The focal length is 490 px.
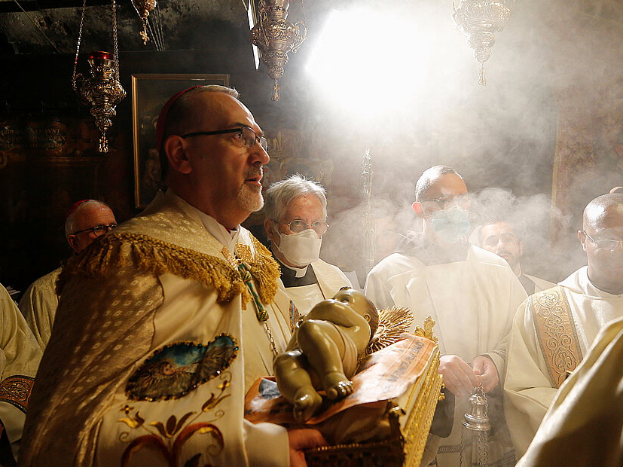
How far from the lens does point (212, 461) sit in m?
1.38

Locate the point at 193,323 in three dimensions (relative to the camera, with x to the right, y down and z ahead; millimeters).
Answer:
(-396, 304, 1698)

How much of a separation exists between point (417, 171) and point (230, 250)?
14.2ft

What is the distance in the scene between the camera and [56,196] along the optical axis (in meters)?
6.40

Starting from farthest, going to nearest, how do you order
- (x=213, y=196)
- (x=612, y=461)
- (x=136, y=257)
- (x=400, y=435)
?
(x=213, y=196) → (x=136, y=257) → (x=400, y=435) → (x=612, y=461)

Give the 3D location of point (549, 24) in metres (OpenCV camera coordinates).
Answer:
(2.75, -2.42, 5.47)

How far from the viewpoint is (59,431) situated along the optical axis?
1.46 metres

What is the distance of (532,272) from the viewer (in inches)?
232

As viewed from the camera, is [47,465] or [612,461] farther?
[47,465]

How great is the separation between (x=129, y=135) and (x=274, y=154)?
181 centimetres

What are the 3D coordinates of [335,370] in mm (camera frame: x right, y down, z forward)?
(73, 401, 1439)

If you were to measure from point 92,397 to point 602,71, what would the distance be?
6.15 m

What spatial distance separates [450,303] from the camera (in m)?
3.95

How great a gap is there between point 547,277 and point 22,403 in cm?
554

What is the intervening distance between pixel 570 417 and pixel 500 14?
2.86m

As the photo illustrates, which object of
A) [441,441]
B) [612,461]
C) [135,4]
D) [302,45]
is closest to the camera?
[612,461]

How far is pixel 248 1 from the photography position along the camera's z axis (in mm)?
4364

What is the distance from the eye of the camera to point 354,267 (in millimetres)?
6066

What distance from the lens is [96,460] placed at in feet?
4.65

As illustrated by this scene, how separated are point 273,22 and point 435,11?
2985 mm

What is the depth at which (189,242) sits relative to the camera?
6.39 feet

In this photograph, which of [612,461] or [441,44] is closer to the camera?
[612,461]

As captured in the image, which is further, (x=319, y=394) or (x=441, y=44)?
(x=441, y=44)
